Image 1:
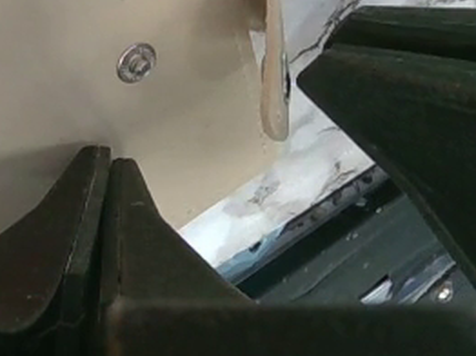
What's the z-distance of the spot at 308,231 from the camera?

roughly 26.6 centimeters

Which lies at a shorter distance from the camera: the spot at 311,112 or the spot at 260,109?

the spot at 260,109

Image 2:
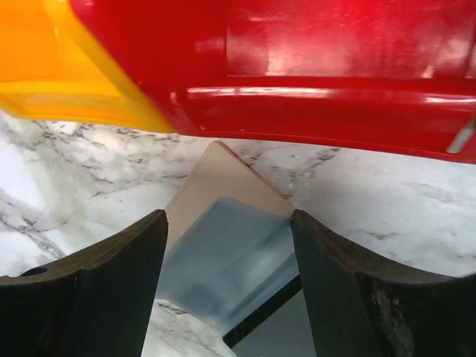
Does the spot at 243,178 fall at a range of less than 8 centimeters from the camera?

no

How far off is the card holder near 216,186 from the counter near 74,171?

roughly 11.8 centimeters

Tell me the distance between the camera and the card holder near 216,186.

roughly 16.7 centimeters

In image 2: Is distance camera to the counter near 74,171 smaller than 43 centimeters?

yes

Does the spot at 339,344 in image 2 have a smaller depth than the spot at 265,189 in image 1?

yes

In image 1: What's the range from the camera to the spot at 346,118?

roughly 14.1 centimeters

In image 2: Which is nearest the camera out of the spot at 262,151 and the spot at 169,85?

the spot at 169,85

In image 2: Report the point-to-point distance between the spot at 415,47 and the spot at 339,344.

roughly 10.9 centimeters

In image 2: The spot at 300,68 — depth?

roughly 13.0 centimeters

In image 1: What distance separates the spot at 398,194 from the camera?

roughly 28.2 centimeters

